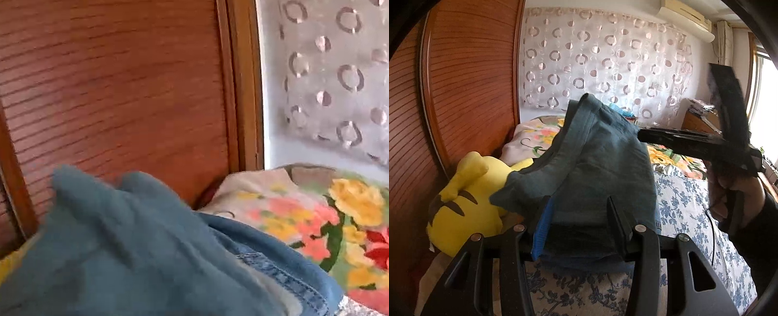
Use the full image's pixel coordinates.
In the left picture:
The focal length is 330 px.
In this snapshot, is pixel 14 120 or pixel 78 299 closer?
pixel 78 299

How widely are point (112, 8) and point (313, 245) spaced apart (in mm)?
750

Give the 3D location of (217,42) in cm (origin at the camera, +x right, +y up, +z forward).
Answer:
(7.4, 36.9, 104.8)

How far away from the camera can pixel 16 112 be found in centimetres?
66.6

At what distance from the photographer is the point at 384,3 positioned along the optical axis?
1373 millimetres

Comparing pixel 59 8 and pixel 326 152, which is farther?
pixel 326 152

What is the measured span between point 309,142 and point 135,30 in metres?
1.391

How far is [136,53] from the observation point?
84.7 cm

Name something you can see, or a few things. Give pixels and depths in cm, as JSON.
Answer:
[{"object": "pants", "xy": [129, 268], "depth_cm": 18.4}]

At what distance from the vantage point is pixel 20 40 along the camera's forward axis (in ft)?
2.103

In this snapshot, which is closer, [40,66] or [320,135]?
[40,66]

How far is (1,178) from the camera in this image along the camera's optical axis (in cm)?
66.8

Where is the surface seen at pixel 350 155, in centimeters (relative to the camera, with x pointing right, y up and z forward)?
(84.6, 5.7, 175.7)

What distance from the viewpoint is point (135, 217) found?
20.5 centimetres

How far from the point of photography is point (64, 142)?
754mm

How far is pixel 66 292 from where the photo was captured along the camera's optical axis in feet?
0.558

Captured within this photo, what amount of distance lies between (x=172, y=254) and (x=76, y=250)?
59 mm

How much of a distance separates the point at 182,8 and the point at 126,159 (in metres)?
0.458
